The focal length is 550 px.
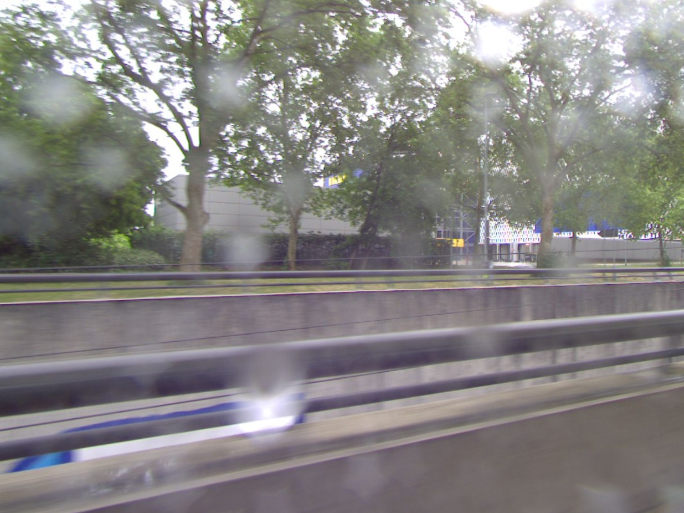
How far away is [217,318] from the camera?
31.8 feet

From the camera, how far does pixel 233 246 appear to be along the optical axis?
43.2 meters

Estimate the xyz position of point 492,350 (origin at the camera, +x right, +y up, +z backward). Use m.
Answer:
(3.55, -2.12, -12.76)

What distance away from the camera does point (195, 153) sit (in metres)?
22.4

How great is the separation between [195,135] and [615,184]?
41.0 meters

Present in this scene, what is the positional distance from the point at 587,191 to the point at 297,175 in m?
33.5

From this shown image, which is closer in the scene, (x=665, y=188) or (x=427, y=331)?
(x=427, y=331)

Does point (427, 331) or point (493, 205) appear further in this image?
point (493, 205)

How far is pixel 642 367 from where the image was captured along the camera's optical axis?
15523 millimetres

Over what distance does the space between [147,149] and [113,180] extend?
2198 millimetres

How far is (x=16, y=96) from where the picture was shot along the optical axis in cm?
3381

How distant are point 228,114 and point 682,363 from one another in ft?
60.0

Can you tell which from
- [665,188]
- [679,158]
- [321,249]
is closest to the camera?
[679,158]

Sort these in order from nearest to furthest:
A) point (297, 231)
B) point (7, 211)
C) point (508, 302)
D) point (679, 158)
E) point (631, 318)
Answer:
point (508, 302) < point (631, 318) < point (7, 211) < point (679, 158) < point (297, 231)

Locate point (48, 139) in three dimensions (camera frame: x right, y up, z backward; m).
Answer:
(-12.25, 4.72, -23.31)

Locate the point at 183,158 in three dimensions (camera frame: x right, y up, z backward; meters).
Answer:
(-6.20, 3.71, -21.58)

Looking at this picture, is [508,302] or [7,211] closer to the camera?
[508,302]

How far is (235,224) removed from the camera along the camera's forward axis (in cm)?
5047

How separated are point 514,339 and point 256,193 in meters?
41.0

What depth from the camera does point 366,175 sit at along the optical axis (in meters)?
43.1

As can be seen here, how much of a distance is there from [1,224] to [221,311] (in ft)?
90.8

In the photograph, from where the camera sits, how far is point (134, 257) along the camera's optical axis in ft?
126

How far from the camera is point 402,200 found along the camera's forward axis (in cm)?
3567
